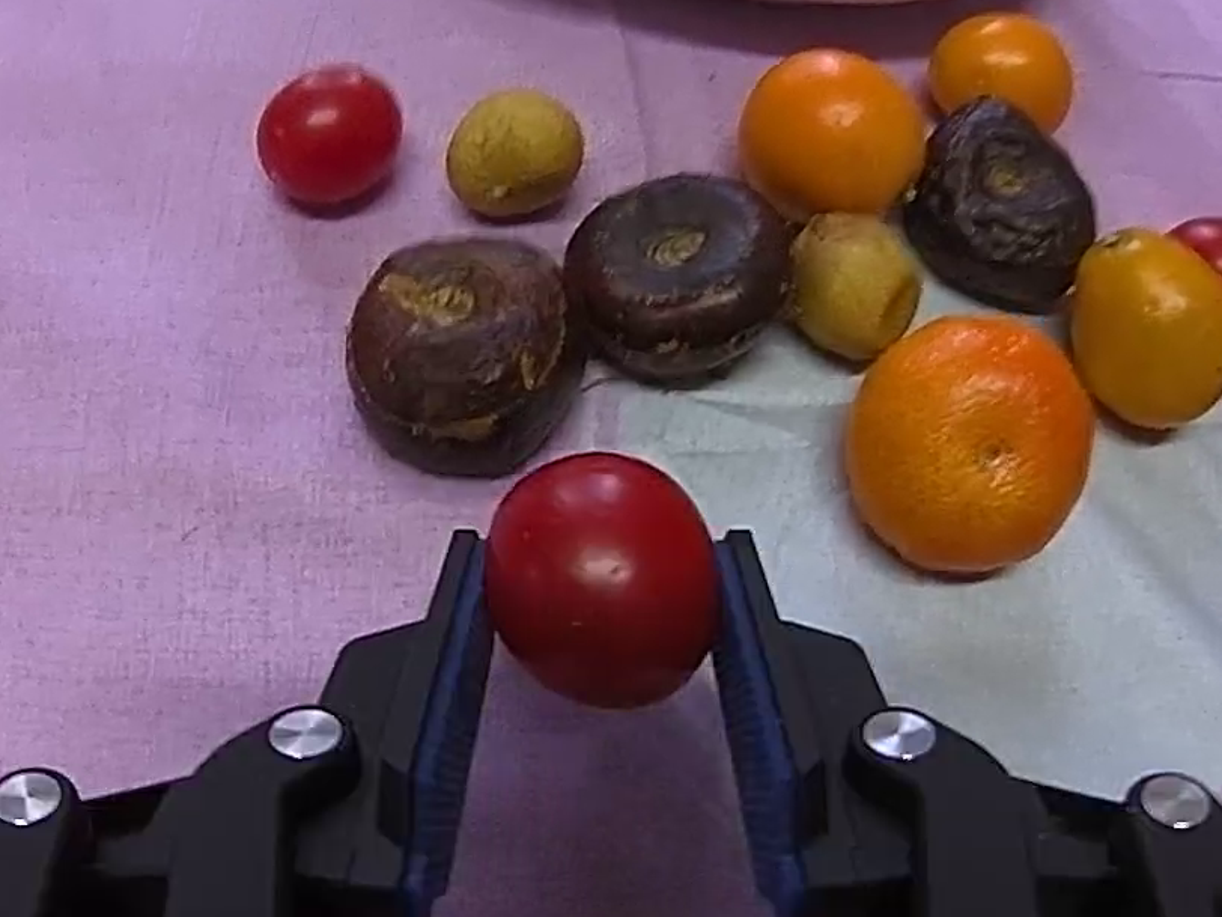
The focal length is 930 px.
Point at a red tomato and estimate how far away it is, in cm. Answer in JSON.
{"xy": [598, 554], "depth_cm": 10.5}
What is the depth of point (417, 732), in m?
0.081
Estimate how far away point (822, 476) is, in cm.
16.3
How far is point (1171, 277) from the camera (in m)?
0.156
